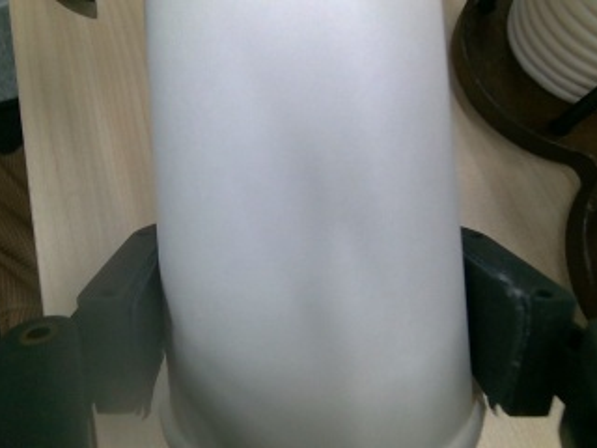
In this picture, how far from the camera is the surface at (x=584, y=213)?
15.8 centimeters
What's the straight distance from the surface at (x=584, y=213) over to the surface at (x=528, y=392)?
12.1 centimeters
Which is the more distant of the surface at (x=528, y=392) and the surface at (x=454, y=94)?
the surface at (x=454, y=94)
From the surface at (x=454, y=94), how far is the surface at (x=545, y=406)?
15.0 centimeters
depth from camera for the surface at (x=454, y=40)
19.0 centimeters
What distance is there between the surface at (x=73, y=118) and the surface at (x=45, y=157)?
2.2 centimeters
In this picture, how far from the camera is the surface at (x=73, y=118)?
17.9 centimeters
